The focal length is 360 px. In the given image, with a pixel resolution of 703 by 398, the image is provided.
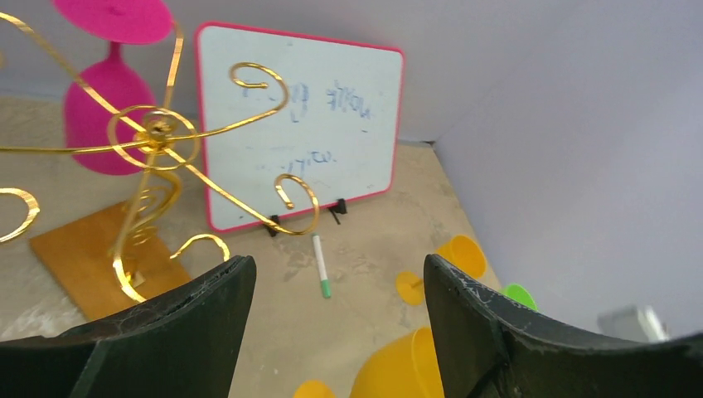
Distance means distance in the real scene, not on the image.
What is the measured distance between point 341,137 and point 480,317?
0.605 m

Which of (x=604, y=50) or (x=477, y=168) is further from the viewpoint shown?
(x=477, y=168)

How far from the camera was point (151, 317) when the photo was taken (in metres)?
0.081

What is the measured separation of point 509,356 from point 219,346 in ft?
0.274

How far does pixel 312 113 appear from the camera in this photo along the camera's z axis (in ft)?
1.986

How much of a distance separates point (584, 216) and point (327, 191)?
0.579 metres

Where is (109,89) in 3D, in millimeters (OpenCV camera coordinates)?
(-209, -96, 297)

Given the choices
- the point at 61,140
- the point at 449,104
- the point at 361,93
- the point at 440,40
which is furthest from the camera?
the point at 449,104

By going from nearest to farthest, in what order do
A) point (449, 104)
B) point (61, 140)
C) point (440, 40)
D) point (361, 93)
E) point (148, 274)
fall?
1. point (148, 274)
2. point (61, 140)
3. point (361, 93)
4. point (440, 40)
5. point (449, 104)

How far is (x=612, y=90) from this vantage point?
74.7 cm

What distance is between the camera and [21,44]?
0.486 metres

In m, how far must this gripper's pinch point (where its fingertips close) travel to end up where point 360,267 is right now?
0.560

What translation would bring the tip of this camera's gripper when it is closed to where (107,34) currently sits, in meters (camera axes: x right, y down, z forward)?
(-0.168, -0.143, 0.099)

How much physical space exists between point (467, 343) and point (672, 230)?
2.690 feet

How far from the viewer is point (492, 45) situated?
804 mm

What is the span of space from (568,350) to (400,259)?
0.729 metres

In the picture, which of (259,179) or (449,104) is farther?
(449,104)

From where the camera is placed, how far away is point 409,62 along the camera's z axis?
0.762 metres

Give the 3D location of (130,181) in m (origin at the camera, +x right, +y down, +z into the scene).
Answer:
(-0.352, -0.033, 0.549)

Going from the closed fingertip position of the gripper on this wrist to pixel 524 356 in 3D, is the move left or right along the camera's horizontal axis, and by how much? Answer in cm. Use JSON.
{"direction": "right", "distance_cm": 3.7}

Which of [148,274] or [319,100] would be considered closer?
[148,274]

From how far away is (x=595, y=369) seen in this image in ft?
0.151

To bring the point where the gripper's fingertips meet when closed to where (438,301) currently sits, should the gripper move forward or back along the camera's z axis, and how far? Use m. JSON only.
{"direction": "back", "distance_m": 0.026}

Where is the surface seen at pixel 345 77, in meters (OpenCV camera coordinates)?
(-0.020, -0.222, 0.633)

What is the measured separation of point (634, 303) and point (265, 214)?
29.82 inches

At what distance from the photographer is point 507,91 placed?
931 mm

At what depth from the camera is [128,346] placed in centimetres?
6.5
